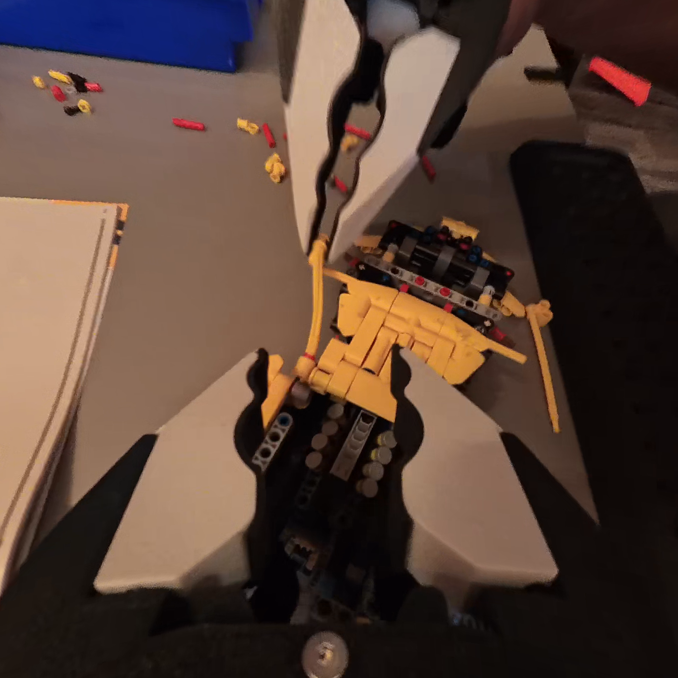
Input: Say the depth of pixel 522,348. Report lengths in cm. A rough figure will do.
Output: roughly 26 centimetres
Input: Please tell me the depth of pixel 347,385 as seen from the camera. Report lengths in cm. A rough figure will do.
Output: roughly 15 centimetres
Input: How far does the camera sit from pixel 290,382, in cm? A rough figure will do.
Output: roughly 16 centimetres
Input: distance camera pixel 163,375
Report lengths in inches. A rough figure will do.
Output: roughly 9 inches
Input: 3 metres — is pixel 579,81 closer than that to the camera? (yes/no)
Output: yes
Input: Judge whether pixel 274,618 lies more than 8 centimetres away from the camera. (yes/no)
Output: yes
